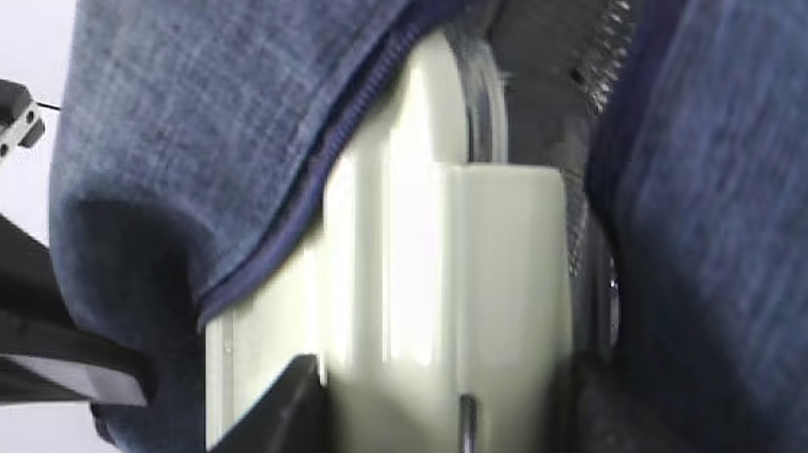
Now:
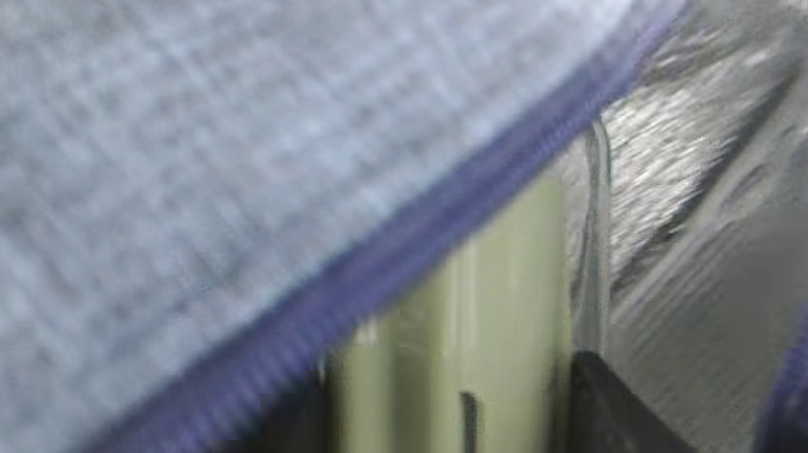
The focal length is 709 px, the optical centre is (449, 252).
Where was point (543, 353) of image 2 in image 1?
moved
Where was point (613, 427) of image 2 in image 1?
on the gripper
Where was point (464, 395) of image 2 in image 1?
moved
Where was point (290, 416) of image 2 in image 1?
on the gripper
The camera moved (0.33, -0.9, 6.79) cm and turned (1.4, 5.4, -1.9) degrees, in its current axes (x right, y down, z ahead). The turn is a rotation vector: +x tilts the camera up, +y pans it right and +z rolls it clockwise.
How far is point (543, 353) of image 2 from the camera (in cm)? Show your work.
Match in image 1: it moved, so can't triangulate
Estimated depth ≈ 10.1 cm
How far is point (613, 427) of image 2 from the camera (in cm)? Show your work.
Match in image 1: it moves with the camera, so can't triangulate
Estimated depth ≈ 9.1 cm
